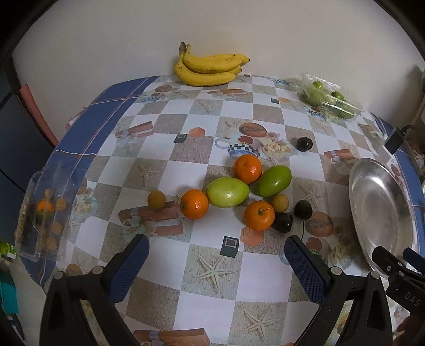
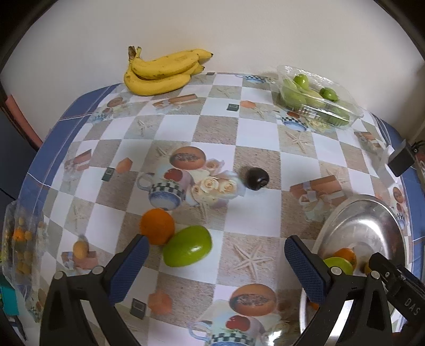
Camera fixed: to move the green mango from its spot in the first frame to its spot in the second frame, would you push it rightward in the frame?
no
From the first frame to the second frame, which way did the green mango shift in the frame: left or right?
left
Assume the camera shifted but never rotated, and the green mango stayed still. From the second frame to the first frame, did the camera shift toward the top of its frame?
no
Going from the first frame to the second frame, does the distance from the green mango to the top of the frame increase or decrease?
increase
